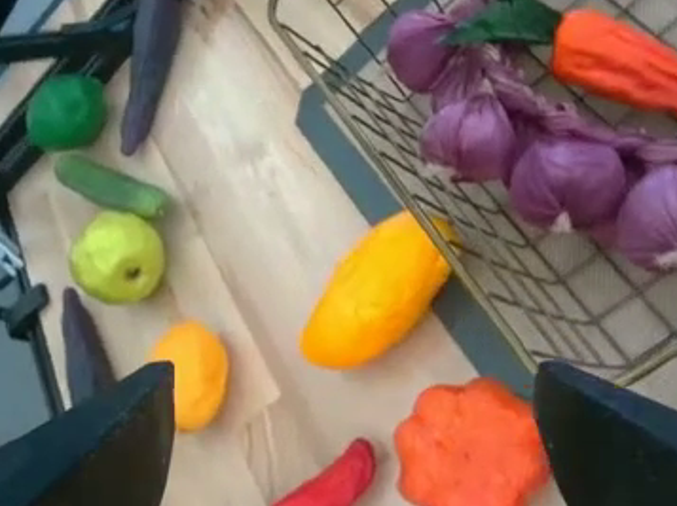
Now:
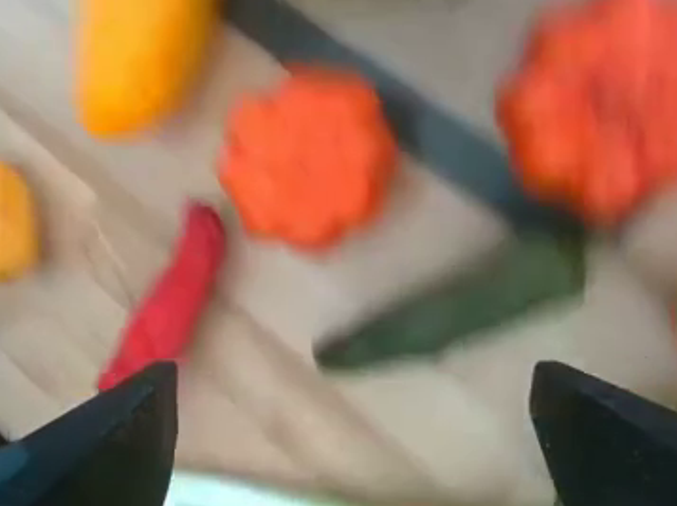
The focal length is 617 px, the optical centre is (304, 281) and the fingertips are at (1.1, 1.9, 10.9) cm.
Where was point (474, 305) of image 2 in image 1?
out of view
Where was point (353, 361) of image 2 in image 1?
out of view
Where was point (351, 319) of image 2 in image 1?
out of view
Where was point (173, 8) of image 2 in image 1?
[403, 298]
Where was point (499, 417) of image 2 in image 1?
out of view
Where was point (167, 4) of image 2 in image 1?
[400, 295]
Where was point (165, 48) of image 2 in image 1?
[387, 322]
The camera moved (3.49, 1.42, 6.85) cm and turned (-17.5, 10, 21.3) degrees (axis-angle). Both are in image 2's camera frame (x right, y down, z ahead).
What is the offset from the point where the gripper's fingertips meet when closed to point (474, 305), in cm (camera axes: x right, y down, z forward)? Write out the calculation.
Match in image 1: out of view, so can't triangulate
Depth by eye: about 25.2 cm
Right of the camera = (x - centre x) * depth / focal length = (474 - 304) * 25.2 / 617 = 6.9 cm
Down from the camera = (y - centre y) * depth / focal length = (305 - 281) * 25.2 / 617 = 1.0 cm
From the fingertips = (right, down, depth) - fingertips = (6.9, 1.0, 25.2) - (1.1, 1.9, 10.9) = (5.8, -0.9, 14.3) cm
Between the fingers? no
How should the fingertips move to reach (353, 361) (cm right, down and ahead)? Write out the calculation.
Match in image 1: out of view, so can't triangulate
Depth by eye: about 28.5 cm
Right of the camera = (x - centre x) * depth / focal length = (353 - 304) * 28.5 / 617 = 2.3 cm
Down from the camera = (y - centre y) * depth / focal length = (361 - 281) * 28.5 / 617 = 3.7 cm
From the fingertips = (right, down, depth) - fingertips = (2.3, 3.7, 28.5) - (1.1, 1.9, 10.9) = (1.2, 1.8, 17.6) cm
Between the fingers? no
